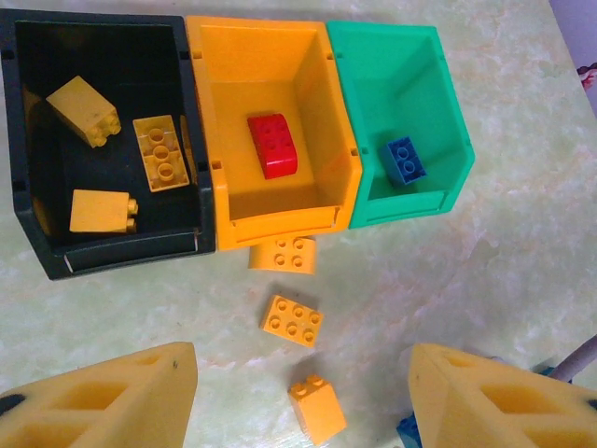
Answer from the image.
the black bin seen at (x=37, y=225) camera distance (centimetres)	23.1
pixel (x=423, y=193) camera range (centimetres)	35.6
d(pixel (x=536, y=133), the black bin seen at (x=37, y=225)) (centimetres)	56.5
